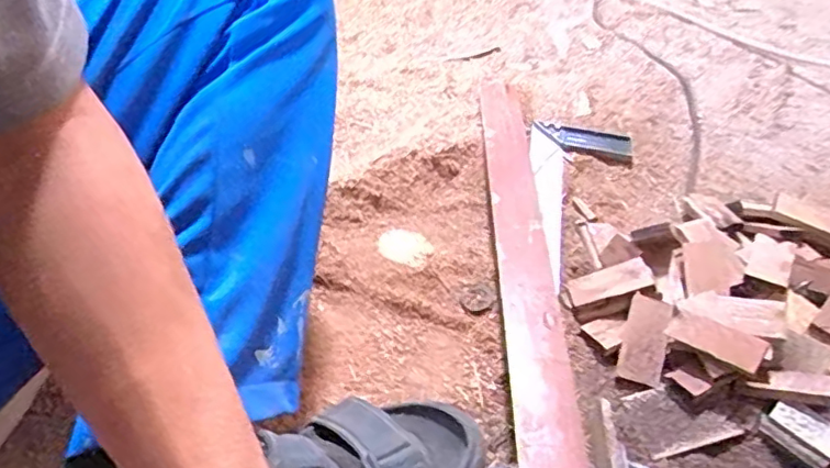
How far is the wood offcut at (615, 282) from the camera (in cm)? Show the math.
Edge pixels: (568, 297), (651, 270)
Physical size: about 8.3 cm
Size in the image = sqrt((651 - 568)^2 + (297 - 270)^2) = 87 px
Focal length: about 620 px
Distance = focal length * physical size / size in the image = 620 * 8.3 / 87 = 59.1 cm
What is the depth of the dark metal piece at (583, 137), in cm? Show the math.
Edge pixels: (540, 131), (633, 147)
Physical size: about 11.8 cm
Size in the image = sqrt((633 - 540)^2 + (147 - 131)^2) = 94 px
Distance = focal length * physical size / size in the image = 620 * 11.8 / 94 = 77.8 cm
